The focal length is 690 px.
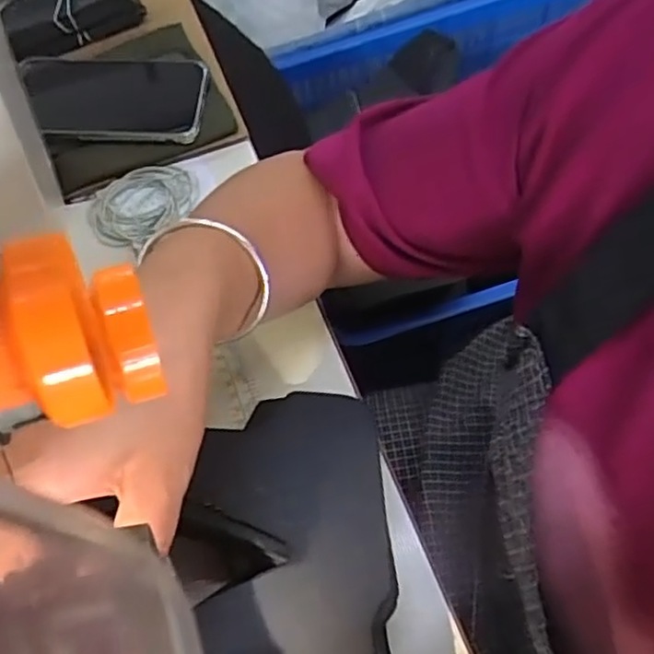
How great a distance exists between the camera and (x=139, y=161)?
0.548m

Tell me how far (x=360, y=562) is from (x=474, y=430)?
0.276m

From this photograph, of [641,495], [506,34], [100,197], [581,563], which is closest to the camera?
[641,495]

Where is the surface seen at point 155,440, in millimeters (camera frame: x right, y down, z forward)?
(-59, 39, 236)

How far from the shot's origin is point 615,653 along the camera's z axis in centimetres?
29.8

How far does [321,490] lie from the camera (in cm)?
35.7

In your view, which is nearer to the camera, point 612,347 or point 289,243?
point 612,347

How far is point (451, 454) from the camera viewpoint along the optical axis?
586 millimetres

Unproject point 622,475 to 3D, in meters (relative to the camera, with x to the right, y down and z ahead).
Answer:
(0.127, 0.064, 0.296)

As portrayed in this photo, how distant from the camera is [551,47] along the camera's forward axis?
1.039ft

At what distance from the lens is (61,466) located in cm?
21.5

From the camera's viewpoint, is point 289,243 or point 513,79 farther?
point 289,243

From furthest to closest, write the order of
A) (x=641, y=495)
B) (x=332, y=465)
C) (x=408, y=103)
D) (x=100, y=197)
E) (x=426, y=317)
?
(x=426, y=317)
(x=100, y=197)
(x=408, y=103)
(x=332, y=465)
(x=641, y=495)

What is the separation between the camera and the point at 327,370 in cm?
46.4

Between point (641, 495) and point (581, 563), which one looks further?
point (581, 563)

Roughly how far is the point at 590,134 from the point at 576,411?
12.2 centimetres

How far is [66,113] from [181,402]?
0.449 metres

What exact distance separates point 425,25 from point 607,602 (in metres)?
0.779

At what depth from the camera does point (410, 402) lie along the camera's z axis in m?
0.629

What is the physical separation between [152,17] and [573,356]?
1.616 feet

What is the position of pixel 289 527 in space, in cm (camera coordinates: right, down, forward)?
(-1.9, 10.1, 34.8)

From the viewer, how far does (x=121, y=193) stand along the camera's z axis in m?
0.544

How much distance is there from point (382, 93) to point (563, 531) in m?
0.571
